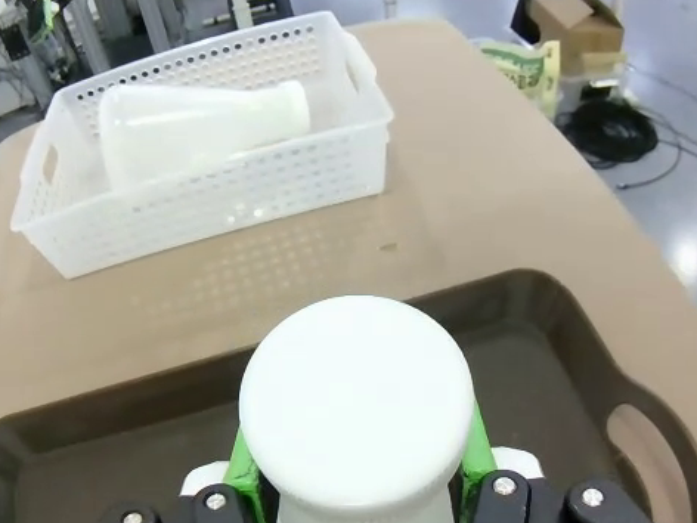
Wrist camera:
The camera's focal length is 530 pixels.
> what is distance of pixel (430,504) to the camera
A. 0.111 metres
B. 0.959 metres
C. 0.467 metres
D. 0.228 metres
A.
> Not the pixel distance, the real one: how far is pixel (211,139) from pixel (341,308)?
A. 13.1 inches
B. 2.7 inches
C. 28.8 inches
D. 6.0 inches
A.
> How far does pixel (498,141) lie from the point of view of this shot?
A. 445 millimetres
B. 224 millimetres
A.
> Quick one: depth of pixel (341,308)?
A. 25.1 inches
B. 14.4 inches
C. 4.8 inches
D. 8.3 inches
C.
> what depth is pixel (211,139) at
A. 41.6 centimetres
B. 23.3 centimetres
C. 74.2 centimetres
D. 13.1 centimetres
A.
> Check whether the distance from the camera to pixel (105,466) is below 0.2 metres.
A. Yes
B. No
B.
